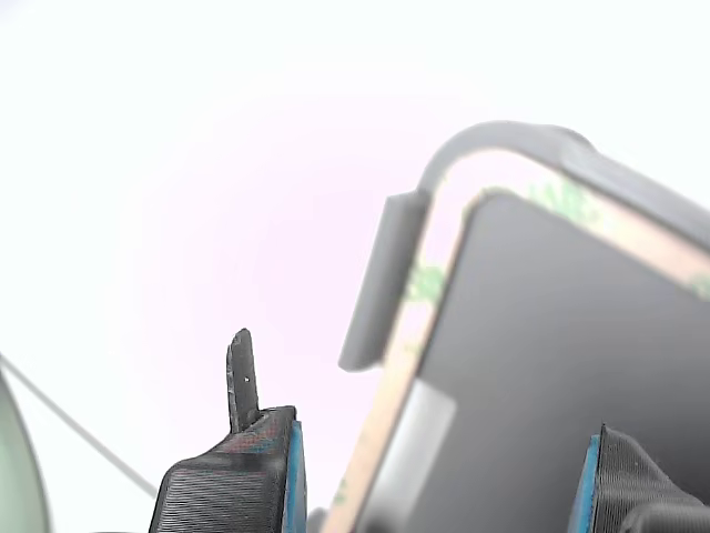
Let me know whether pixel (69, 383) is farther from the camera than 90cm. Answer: No.
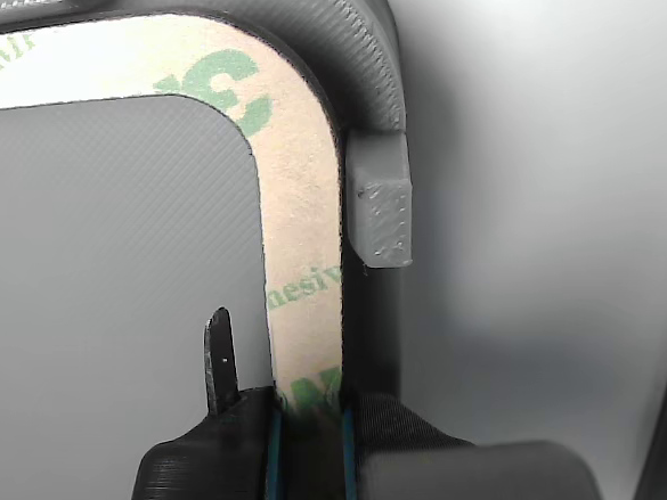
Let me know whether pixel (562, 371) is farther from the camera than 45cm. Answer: No.
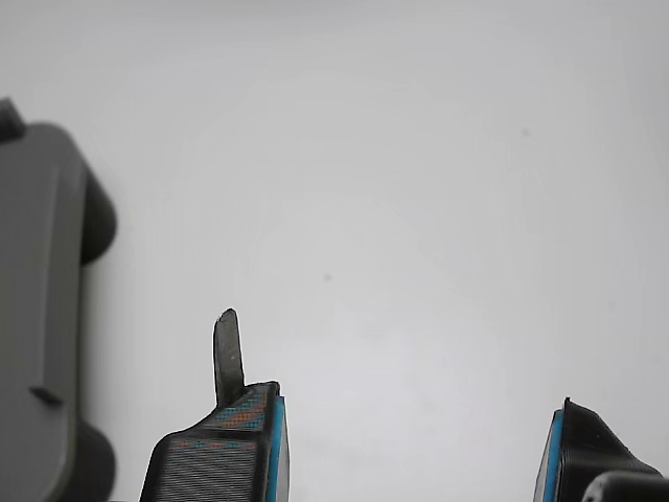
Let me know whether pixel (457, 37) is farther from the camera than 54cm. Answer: No.
